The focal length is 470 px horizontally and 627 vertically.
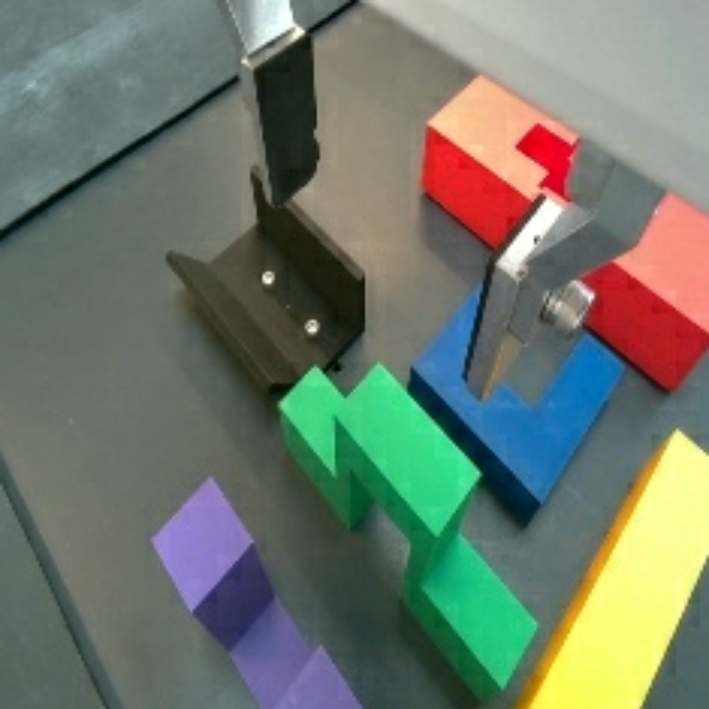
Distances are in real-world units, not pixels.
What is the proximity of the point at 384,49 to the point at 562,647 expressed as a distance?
1.541 ft

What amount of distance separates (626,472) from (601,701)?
0.126 meters

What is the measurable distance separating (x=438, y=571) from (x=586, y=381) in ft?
0.470

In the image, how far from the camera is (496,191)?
1.174 ft

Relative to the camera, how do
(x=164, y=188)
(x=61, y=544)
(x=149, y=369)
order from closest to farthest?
(x=61, y=544) < (x=149, y=369) < (x=164, y=188)

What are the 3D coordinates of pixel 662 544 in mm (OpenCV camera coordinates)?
(165, 77, 250)

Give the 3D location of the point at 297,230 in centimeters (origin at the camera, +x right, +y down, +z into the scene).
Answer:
(-4.2, -6.8, 34.7)

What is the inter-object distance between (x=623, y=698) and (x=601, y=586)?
0.039 m

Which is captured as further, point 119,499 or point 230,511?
point 119,499

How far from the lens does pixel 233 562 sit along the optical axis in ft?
0.605

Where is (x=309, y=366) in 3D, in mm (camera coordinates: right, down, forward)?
(-32, 6, 335)

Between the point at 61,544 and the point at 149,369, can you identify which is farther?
the point at 149,369

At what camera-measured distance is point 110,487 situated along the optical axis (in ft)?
0.996

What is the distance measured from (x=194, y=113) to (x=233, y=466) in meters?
0.300

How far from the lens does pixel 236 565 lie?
18.7 cm

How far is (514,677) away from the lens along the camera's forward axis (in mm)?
256

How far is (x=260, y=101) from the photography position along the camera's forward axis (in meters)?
0.136

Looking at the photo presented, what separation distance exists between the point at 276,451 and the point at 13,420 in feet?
0.612

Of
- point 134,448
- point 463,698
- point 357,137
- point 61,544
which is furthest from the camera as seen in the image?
point 357,137

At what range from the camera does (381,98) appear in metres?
0.482

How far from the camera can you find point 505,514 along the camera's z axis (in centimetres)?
29.5

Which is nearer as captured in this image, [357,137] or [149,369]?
[149,369]

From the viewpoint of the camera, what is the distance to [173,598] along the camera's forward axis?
0.274 metres
